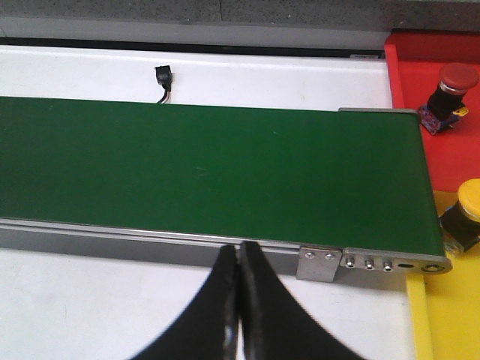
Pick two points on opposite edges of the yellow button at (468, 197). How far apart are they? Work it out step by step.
Physical size ≈ 3.0 cm
Edges: (468, 180), (468, 214)
Apparent size = 214 - 180 = 34 px
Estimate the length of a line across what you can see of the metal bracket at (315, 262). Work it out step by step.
Physical size ≈ 3.2 cm
Edges: (298, 261), (338, 265)
Apparent size = √((338 - 298)² + (265 - 261)²) = 40 px
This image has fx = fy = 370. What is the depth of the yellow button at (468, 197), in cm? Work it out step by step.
Depth = focal length × physical size / apparent size = 370 × 3.0 / 34 = 32.6 cm
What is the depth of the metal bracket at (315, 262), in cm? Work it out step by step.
Depth = focal length × physical size / apparent size = 370 × 3.2 / 40 = 29.6 cm
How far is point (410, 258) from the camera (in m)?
0.281
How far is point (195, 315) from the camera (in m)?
0.074
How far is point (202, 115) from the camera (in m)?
0.382
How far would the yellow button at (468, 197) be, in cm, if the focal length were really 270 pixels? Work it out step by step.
Depth = focal length × physical size / apparent size = 270 × 3.0 / 34 = 23.8 cm
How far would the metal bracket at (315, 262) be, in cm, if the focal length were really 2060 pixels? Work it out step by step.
Depth = focal length × physical size / apparent size = 2060 × 3.2 / 40 = 164.8 cm
